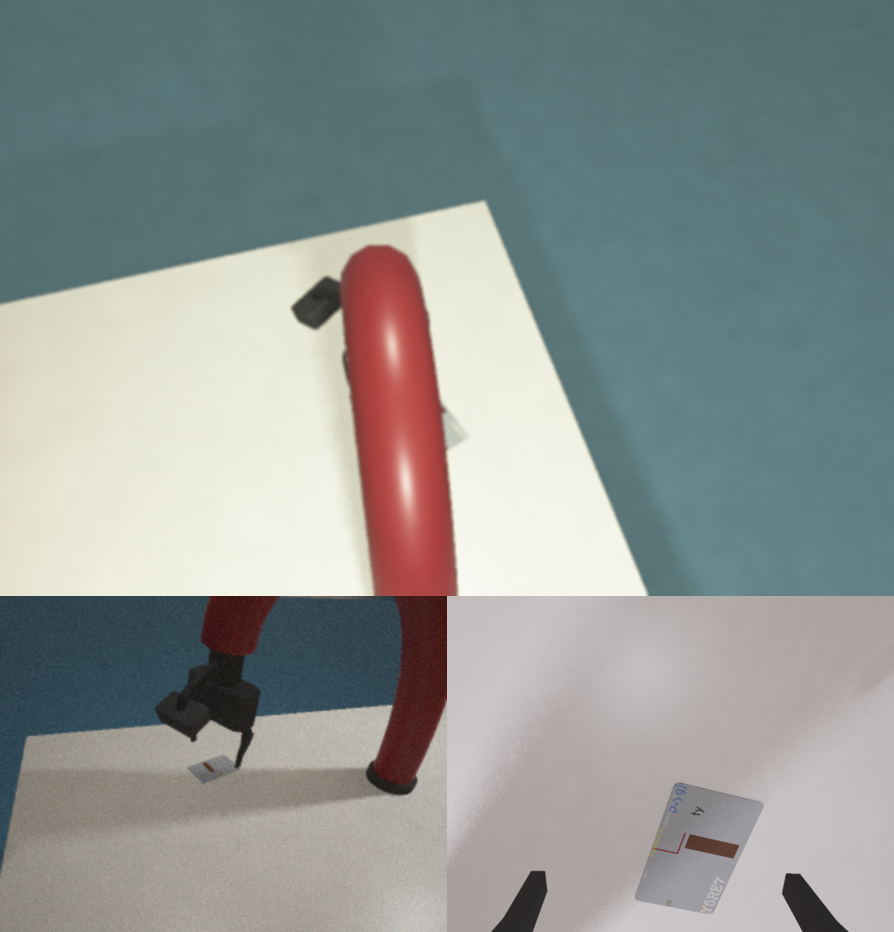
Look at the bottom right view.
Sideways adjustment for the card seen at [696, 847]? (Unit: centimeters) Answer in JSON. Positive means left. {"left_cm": -2.4}
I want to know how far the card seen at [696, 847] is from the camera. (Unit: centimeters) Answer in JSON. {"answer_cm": 20.5}
